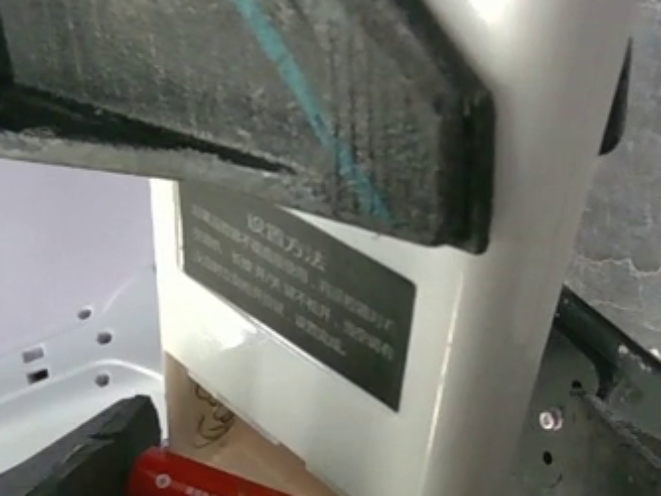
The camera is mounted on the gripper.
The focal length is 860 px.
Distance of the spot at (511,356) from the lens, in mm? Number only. 83
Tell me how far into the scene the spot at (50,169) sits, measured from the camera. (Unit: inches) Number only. 25.2
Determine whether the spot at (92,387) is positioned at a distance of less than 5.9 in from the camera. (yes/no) no
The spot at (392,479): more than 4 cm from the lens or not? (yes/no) yes
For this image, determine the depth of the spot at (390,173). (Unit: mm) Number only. 69
